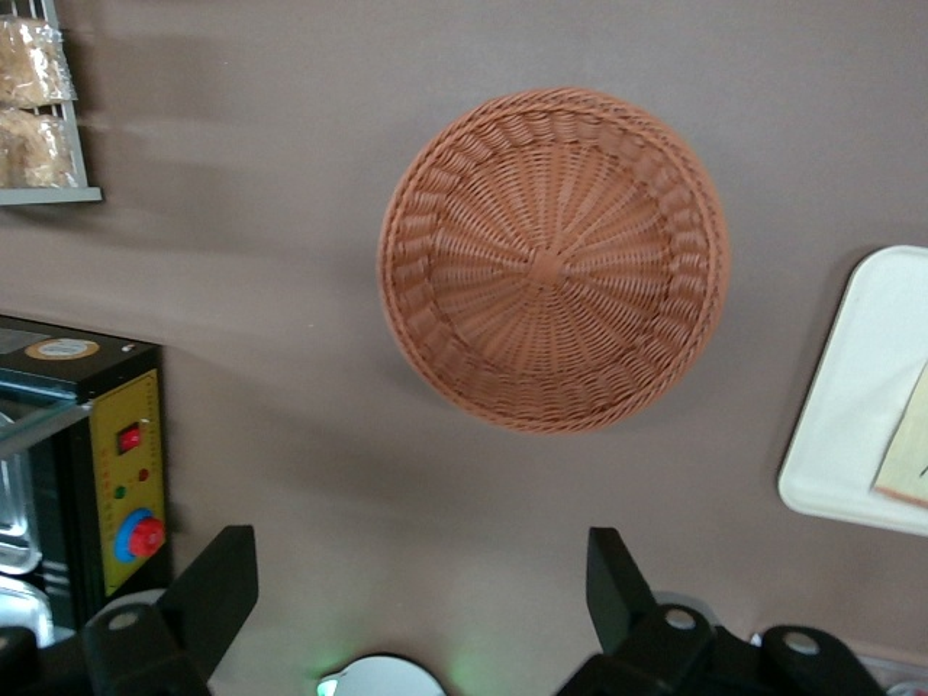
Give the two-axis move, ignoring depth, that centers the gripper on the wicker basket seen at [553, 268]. 0.093m right / 0.072m up.
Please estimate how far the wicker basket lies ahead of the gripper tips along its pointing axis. 0.371m.
